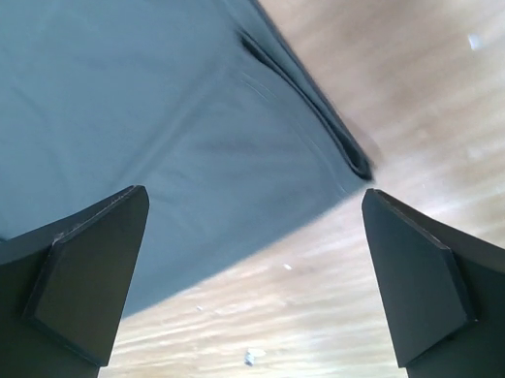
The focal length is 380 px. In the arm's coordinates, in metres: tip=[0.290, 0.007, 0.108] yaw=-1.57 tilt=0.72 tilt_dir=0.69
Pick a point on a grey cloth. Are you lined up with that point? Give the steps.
Grey cloth: pixel (116, 61)
Spot straight below the gripper: (329, 135)
Offset right in the picture: about -0.167 m
Offset up in the picture: about 0.033 m
Picture right, in the arm's axes = (cos(yaw), sin(yaw)) = (cos(-1.57), sin(-1.57)) = (0.001, -1.000)
Picture up, in the arm's axes = (-sin(yaw), cos(yaw)) = (1.000, 0.001)
Move = offset right * picture right + offset up * picture up = -0.167 * (0.001, -1.000) + 0.033 * (1.000, 0.001) = (0.033, 0.167) m
Goal = tip + move = (0.290, 0.007) + (0.033, 0.167) = (0.323, 0.174) m
Distance to move = sqrt(0.033^2 + 0.167^2) = 0.170 m
Lined up (within 0.02 m)? 0.170 >= 0.02, so no
